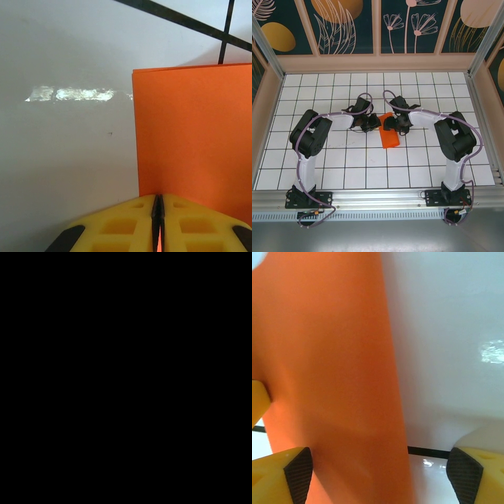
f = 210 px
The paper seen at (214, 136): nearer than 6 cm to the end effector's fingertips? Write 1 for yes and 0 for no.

1

